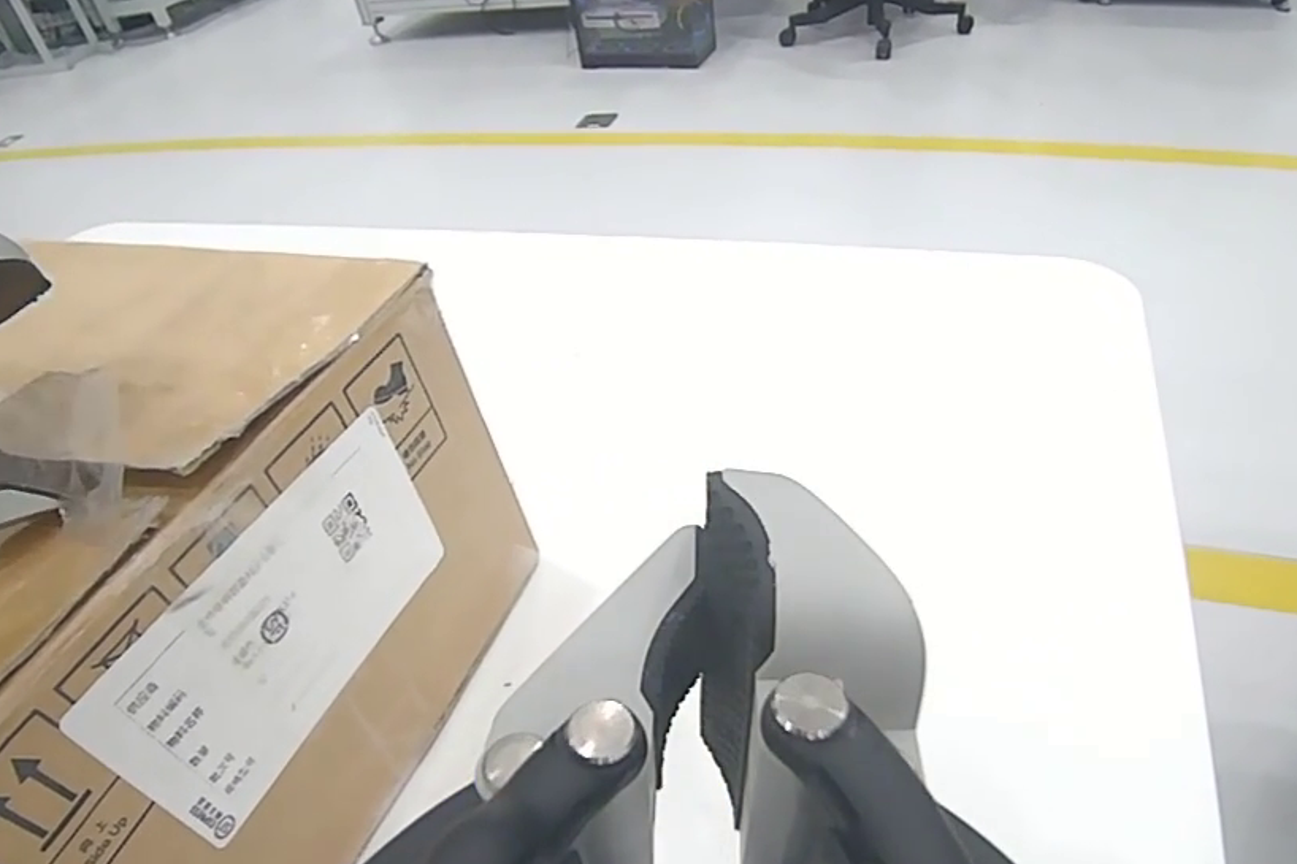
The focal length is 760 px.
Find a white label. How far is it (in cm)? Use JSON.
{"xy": [211, 703], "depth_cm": 21.2}
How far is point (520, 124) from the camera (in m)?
2.367
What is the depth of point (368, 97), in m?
2.702
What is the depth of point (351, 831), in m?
0.278
